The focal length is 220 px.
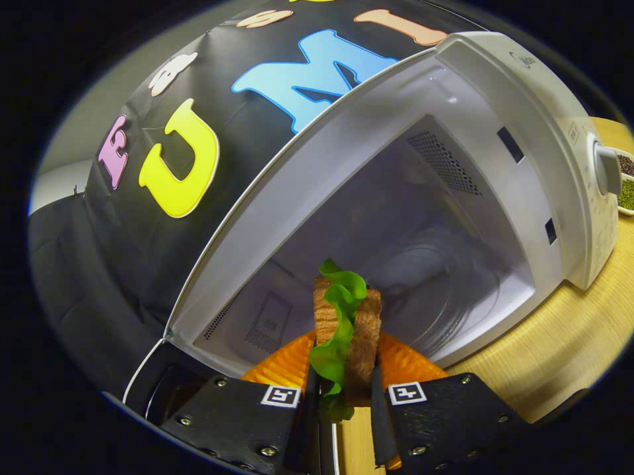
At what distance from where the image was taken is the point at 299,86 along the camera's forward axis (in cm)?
37.3

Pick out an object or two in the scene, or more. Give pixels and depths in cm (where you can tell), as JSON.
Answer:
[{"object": "microwave", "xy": [510, 86]}, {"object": "green lettuce leaf", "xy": [339, 309], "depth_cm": 10.9}, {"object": "desk", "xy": [576, 330]}]

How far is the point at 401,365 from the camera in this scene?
0.084 meters

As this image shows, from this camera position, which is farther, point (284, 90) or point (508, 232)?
point (284, 90)

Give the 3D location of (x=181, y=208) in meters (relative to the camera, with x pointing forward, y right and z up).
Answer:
(0.489, -0.369, 0.091)

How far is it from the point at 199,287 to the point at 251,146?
0.426 metres

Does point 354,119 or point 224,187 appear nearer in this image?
point 354,119

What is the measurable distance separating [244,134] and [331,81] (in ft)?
0.797

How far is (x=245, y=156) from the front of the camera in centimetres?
44.0

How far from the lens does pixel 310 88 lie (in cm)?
37.2

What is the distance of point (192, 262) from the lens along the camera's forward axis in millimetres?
533

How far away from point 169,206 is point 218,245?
21.69 inches

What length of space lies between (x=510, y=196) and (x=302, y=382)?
16.2cm

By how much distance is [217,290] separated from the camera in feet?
0.365

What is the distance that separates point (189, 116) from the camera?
1.358 ft

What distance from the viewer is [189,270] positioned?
536 millimetres

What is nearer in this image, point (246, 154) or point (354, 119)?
point (354, 119)

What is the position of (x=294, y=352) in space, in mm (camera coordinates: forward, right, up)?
(104, -14, -74)
